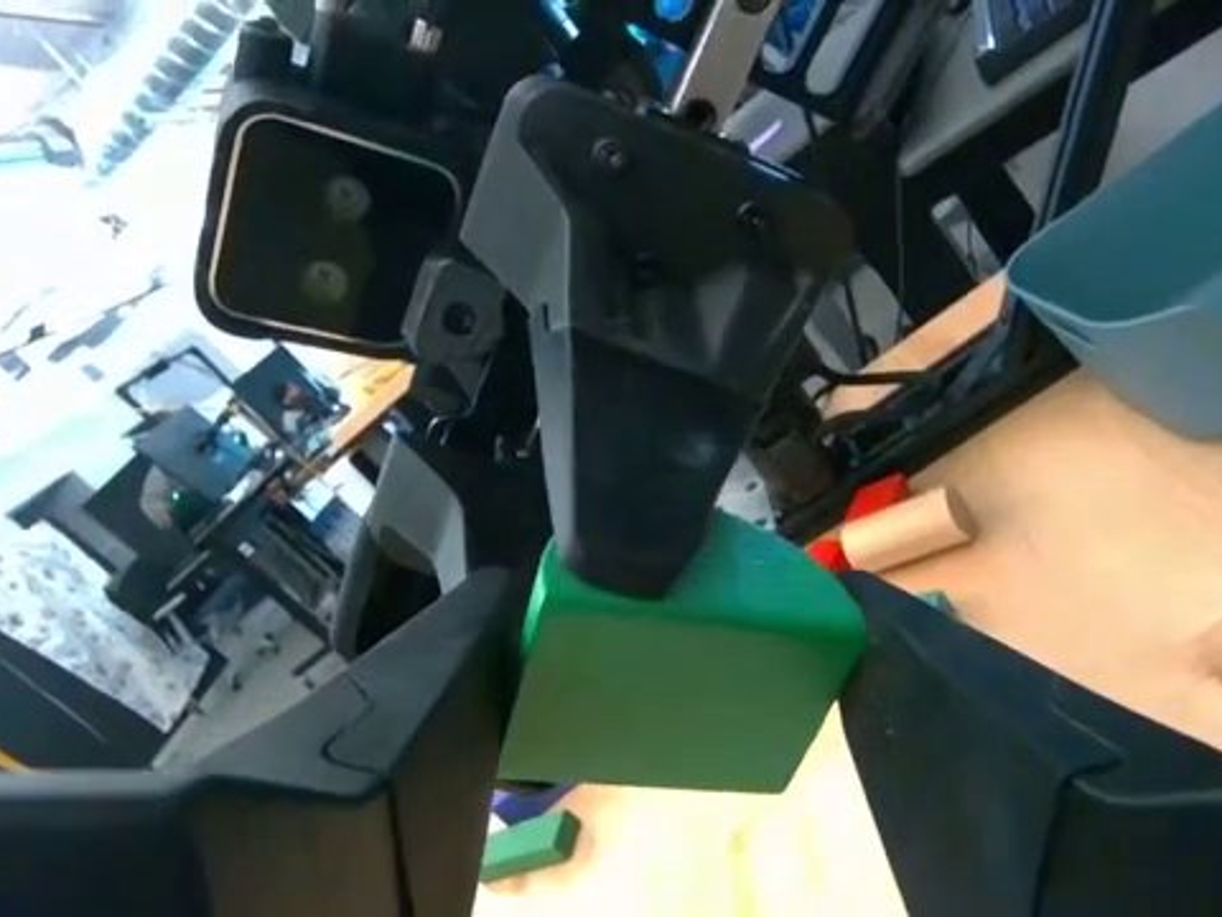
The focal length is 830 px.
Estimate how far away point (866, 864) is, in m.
0.315
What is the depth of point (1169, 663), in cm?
29.2
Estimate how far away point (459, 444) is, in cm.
17.2
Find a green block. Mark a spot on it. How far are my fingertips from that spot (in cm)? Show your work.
Where the fingertips would meet: at (683, 611), depth ≈ 11.0 cm
Green block: at (678, 696), depth ≈ 9.3 cm
Forward = object depth - fingertip depth = 9.3 - 11.0 = -1.7 cm
Right of the fingertips ≈ -0.2 cm
Down from the fingertips ≈ 0.7 cm
Distance = √(forward² + right² + down²) = √((-1.7)² + (-0.2)² + 0.7²) = 1.8 cm
